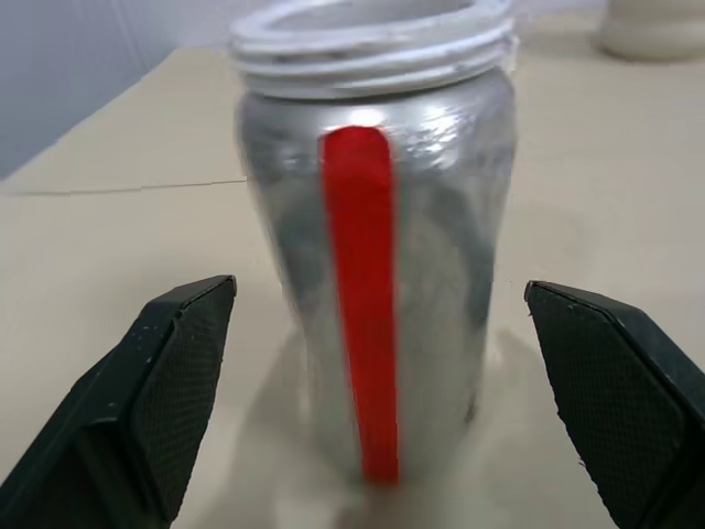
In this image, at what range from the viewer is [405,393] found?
0.104 m

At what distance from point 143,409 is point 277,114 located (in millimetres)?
48

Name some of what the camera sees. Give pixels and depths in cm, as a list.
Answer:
- jar (375, 265): 6.8 cm

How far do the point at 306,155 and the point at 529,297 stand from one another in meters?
0.060

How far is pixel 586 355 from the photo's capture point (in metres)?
0.076

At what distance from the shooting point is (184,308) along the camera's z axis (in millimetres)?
75

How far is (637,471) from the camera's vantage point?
0.211 ft

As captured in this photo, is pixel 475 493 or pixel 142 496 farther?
pixel 475 493

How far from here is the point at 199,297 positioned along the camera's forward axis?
0.269ft

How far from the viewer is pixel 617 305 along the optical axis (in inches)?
3.03

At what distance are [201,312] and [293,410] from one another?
0.232ft

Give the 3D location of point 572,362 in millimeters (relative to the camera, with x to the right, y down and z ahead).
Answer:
(41, 18, 81)

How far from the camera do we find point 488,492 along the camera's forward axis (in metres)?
0.109

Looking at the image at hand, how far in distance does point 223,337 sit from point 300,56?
6.0cm

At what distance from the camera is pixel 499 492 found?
0.355 ft

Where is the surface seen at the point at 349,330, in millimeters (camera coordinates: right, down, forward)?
(0, 12, 80)

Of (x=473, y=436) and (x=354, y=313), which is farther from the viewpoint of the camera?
(x=473, y=436)
